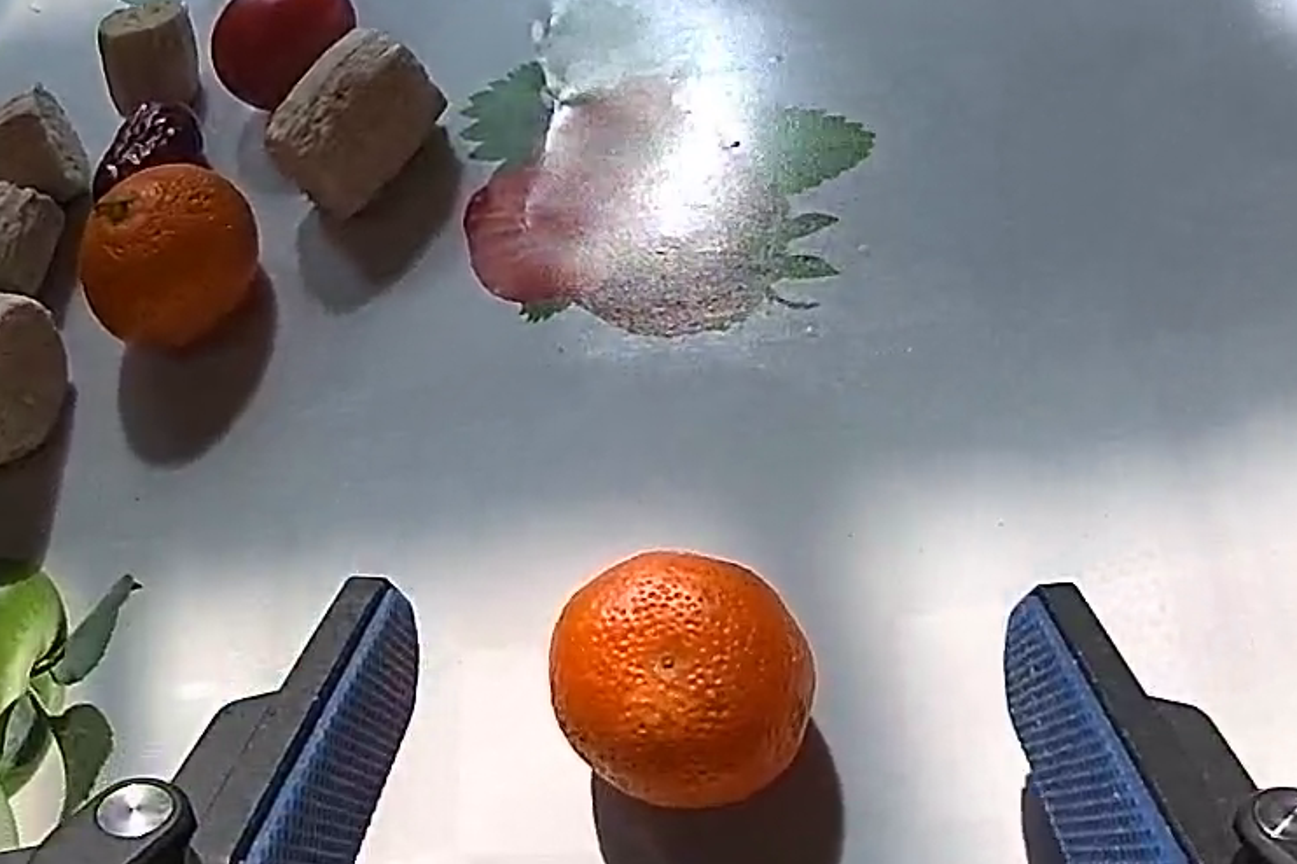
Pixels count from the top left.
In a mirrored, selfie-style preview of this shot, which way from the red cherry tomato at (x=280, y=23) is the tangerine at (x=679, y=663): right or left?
Left
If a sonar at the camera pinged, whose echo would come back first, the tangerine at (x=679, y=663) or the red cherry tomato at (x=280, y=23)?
The tangerine
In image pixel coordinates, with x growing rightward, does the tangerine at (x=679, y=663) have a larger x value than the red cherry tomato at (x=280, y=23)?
Yes
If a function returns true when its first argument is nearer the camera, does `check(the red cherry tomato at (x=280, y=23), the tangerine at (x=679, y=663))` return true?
No
